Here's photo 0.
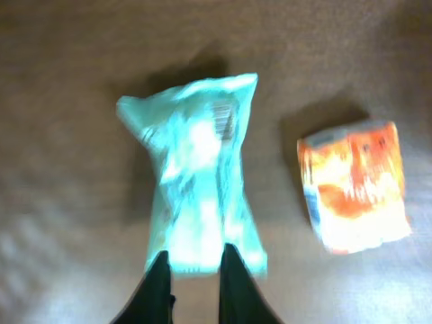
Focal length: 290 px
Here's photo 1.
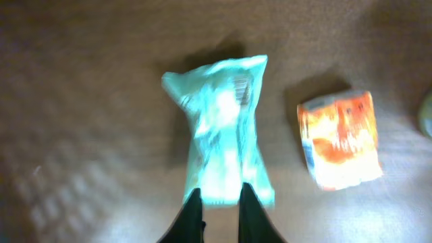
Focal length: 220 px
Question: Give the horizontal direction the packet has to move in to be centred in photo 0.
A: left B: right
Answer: A: left

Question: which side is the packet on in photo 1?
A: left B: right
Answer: B: right

